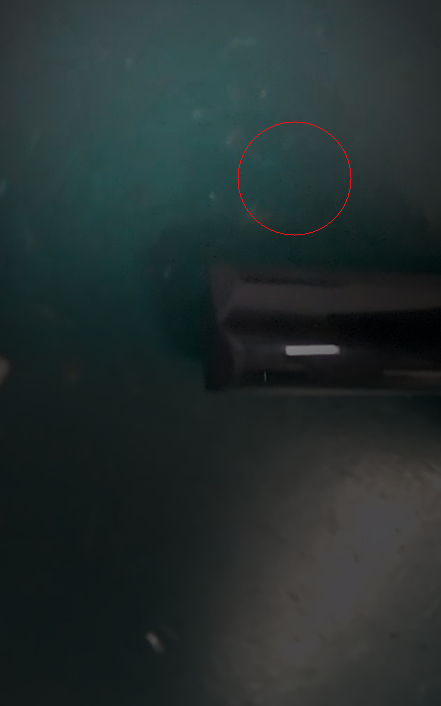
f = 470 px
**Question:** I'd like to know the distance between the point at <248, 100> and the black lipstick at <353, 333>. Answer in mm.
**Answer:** Approximately 48 millimetres

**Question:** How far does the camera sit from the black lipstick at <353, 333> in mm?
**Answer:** Approximately 74 millimetres

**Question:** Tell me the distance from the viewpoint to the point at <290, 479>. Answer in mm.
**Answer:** Approximately 90 millimetres

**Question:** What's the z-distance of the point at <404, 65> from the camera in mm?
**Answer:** Approximately 92 millimetres

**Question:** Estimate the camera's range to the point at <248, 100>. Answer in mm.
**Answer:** Approximately 88 millimetres

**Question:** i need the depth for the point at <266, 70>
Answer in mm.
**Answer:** Approximately 89 millimetres

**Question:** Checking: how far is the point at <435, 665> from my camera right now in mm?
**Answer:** Approximately 95 millimetres

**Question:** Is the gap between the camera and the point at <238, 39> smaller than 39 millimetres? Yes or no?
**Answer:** No

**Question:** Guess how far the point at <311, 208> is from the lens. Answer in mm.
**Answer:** Approximately 90 millimetres

